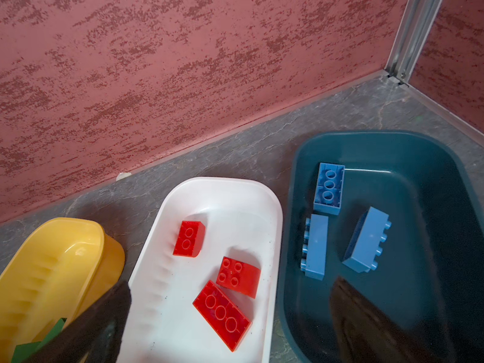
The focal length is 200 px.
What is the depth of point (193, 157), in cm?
41.1
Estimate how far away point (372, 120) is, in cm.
34.2
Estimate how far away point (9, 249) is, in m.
0.416
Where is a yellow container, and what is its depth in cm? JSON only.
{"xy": [66, 265], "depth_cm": 34.9}
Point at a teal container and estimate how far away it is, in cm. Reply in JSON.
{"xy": [437, 285], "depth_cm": 20.6}
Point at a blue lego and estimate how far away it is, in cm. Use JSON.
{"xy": [368, 235], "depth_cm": 22.1}
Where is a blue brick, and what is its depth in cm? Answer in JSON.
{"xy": [316, 223], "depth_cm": 24.3}
